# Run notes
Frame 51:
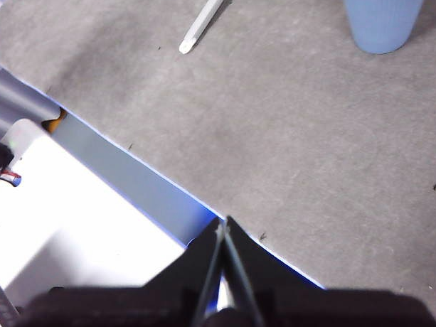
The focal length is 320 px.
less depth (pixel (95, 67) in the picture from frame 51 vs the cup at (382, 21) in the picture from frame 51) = The cup at (382, 21) in the picture from frame 51
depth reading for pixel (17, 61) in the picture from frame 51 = 610 millimetres
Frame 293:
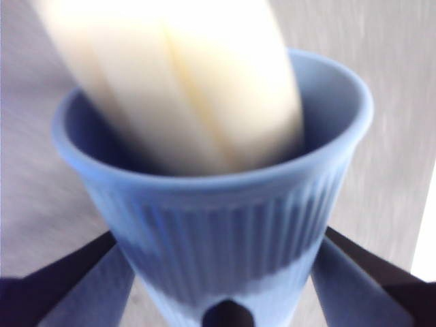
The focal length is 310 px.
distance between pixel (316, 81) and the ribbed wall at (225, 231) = 72 millimetres
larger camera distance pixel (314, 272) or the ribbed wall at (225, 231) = Pixel (314, 272)
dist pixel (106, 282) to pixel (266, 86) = 88 millimetres
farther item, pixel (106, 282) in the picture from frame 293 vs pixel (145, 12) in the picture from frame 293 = Pixel (145, 12) in the picture from frame 293
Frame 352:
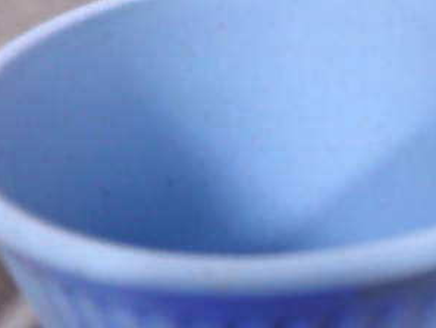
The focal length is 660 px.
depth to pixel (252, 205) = 125 millimetres
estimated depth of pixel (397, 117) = 110 millimetres
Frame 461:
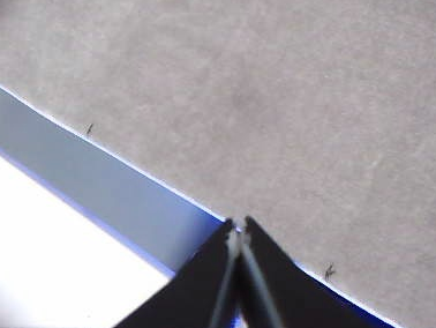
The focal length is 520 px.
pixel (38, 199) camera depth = 424 millimetres
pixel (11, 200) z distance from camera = 435 millimetres
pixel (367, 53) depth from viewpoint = 339 millimetres
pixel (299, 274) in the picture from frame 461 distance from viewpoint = 100 millimetres
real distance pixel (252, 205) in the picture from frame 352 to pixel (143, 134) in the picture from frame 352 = 26 millimetres
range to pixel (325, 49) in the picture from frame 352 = 112 millimetres
